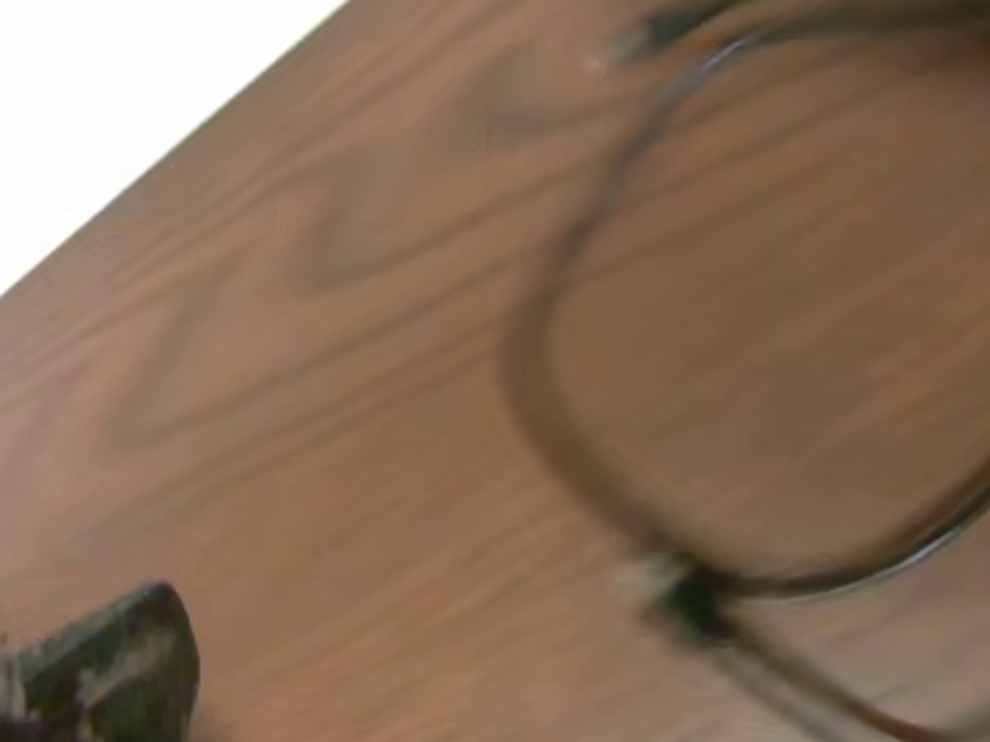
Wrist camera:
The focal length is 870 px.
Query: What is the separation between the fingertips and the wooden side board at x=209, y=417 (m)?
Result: 0.320
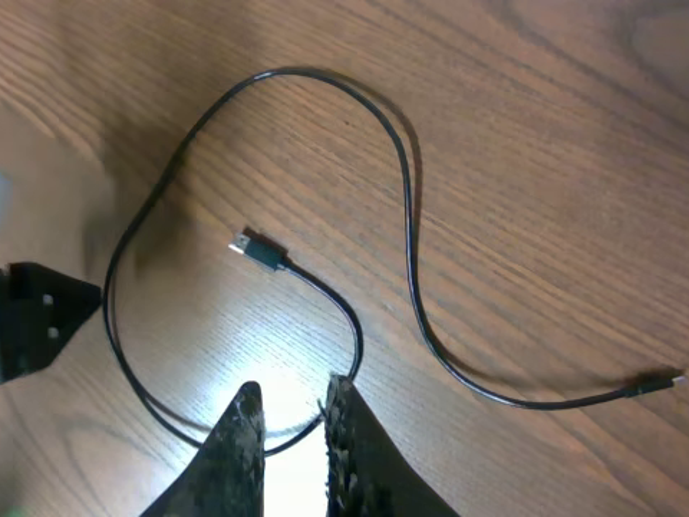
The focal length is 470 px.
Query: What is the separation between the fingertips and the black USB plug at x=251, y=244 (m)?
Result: 0.258
